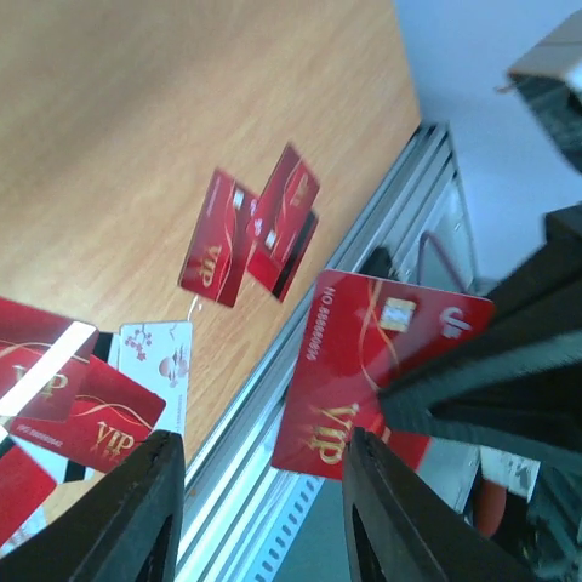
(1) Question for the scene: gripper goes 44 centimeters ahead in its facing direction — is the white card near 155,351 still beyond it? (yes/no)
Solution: No.
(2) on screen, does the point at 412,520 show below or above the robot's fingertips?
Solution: Below.
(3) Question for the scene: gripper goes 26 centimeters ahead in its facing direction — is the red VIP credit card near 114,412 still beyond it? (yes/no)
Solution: No.
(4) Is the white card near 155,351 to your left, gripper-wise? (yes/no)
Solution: Yes.
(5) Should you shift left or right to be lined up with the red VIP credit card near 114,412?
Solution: left
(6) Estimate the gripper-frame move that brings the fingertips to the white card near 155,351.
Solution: 6.9 centimeters to the left, then 9.4 centimeters down, then 17.8 centimeters forward.
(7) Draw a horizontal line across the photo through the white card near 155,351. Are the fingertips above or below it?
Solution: Below.
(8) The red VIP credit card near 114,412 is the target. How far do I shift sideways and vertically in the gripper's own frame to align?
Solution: 8.9 centimeters to the left, then 11.7 centimeters down.
